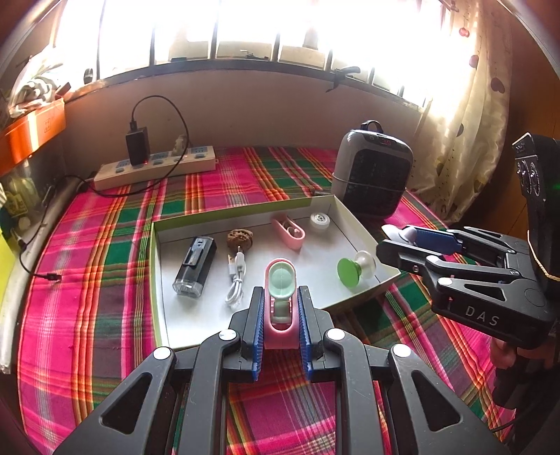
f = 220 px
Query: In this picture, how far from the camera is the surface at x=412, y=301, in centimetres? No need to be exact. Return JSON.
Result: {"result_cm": 22}
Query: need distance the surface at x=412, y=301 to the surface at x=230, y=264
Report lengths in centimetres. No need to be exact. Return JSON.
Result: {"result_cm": 22}
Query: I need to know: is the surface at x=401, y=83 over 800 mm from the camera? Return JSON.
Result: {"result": false}
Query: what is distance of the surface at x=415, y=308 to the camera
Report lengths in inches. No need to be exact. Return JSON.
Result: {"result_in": 8}
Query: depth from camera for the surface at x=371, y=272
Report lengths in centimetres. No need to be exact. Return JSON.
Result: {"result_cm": 22}
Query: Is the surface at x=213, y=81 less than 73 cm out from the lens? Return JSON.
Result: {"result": true}
